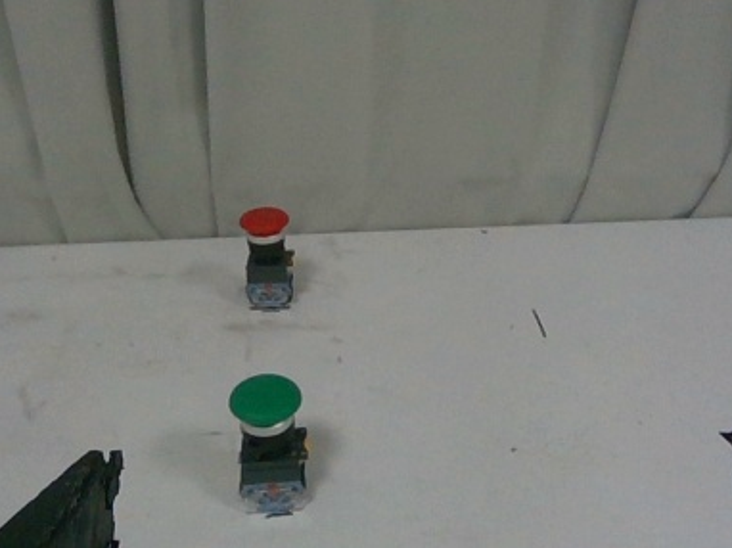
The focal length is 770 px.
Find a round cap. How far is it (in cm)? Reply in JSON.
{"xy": [263, 399], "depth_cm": 40.1}
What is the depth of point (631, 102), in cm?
63.5
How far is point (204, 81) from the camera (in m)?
0.617
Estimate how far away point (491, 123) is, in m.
0.648
